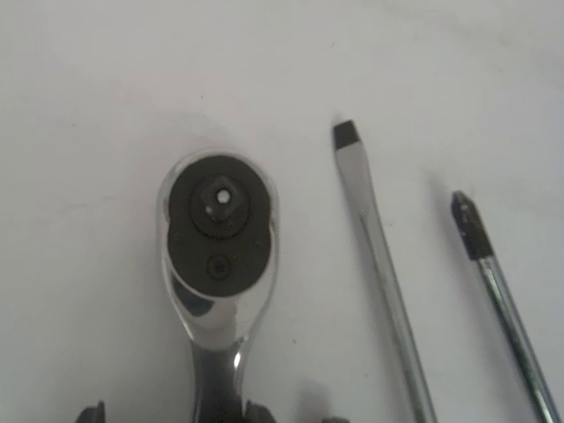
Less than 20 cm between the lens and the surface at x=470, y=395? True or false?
True.

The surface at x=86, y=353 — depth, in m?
Approx. 0.097 m.

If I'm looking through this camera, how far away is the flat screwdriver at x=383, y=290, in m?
Approx. 0.121 m.

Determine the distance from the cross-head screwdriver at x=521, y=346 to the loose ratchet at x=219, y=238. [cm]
Approx. 7.9 cm.

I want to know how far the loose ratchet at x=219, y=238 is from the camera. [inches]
Approx. 3.6 in.

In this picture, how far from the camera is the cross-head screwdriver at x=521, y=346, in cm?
Approx. 12.4 cm.

